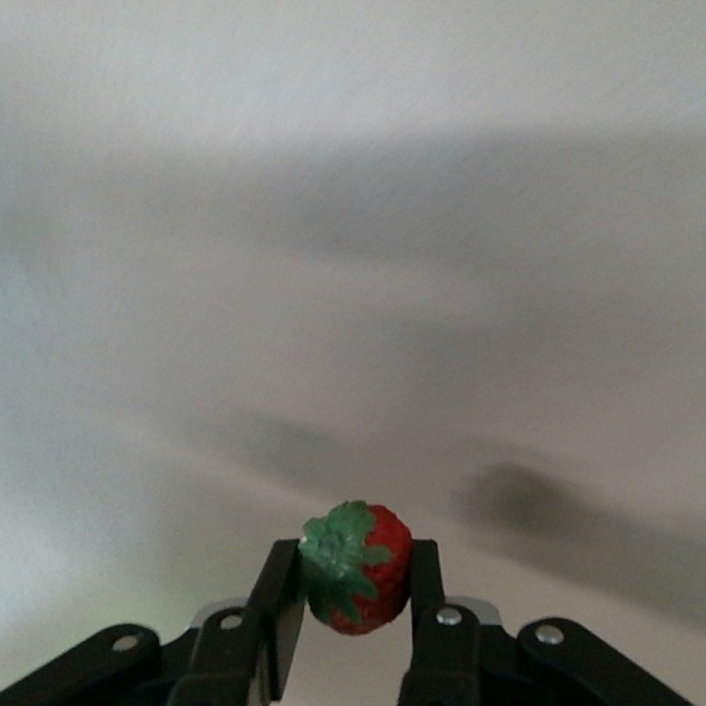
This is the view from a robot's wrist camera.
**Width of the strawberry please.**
Around 0.028 meters.

